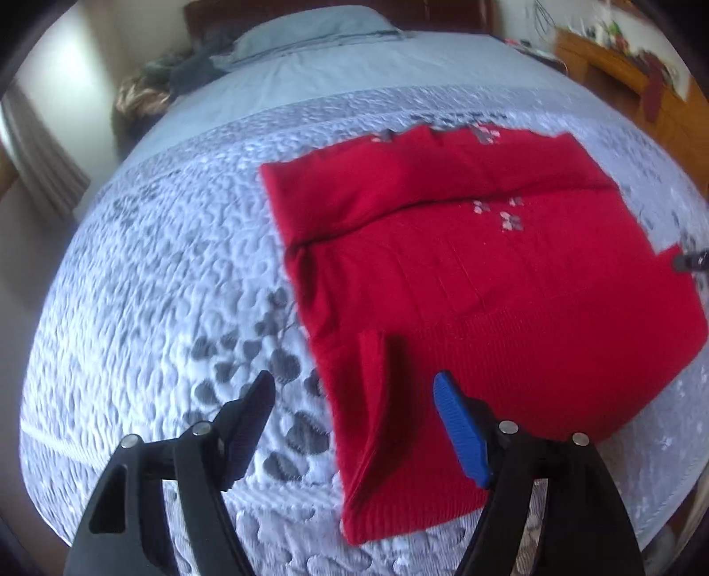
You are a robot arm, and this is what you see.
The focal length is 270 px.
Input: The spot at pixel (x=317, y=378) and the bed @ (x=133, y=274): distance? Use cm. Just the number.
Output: 27.6
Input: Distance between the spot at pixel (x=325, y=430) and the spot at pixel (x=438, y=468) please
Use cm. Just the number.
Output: 7.2
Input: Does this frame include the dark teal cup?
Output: no
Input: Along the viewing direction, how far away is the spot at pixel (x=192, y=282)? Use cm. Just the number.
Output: 23.6
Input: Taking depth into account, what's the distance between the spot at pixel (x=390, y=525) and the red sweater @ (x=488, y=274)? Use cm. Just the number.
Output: 19.1
